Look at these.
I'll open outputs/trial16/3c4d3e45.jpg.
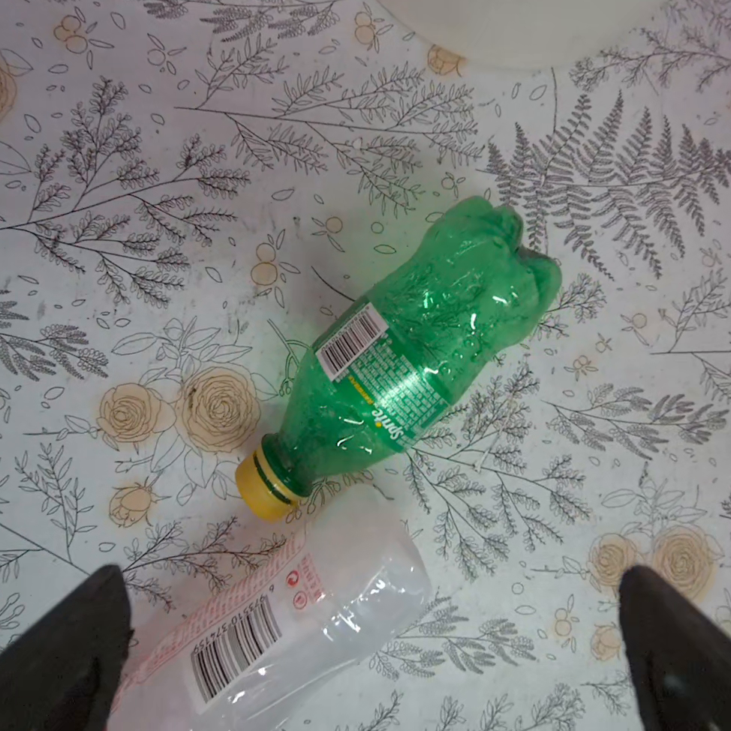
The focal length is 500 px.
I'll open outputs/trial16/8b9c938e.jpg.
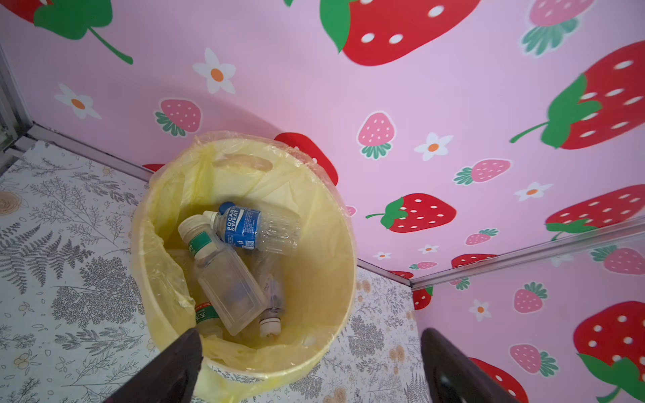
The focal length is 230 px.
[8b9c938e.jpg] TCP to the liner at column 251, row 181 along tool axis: 0.298 m
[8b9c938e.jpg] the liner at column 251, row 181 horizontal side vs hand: left
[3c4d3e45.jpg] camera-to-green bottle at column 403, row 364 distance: 0.199 m
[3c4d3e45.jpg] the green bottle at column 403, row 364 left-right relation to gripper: right
